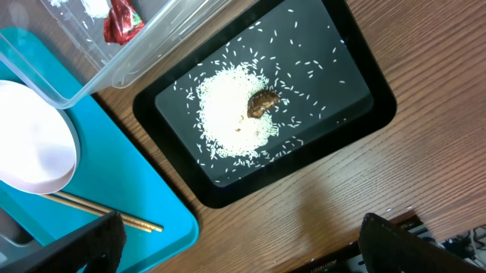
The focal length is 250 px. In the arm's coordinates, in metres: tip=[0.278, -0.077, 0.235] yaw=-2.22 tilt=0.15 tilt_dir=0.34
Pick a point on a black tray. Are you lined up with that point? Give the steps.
Black tray: at (360, 105)
Going straight down, the gripper lands at: (265, 103)
Gap right in the picture ≈ 0.116 m
Gap up in the picture ≈ -0.002 m
Picture right, in the arm's axes = (cos(yaw), sin(yaw)) = (cos(-2.22), sin(-2.22)) = (-0.605, -0.797)
Picture up, in the arm's axes = (-sin(yaw), cos(yaw)) = (0.797, -0.605)
Move = gap right × picture right + gap up × picture up = 0.116 × (-0.605, -0.797) + (-0.002) × (0.797, -0.605) = (-0.072, -0.091) m
Goal = tip + move = (0.278, -0.077) + (-0.072, -0.091) = (0.206, -0.168) m
Distance to move = √((-0.072)² + (-0.091)²) = 0.116 m
Lined up (within 0.02 m)? 0.116 ≥ 0.02, so no
